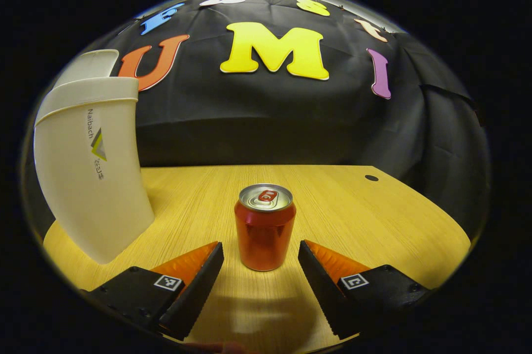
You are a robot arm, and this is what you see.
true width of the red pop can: 5.7 centimeters
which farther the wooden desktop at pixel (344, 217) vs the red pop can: the wooden desktop
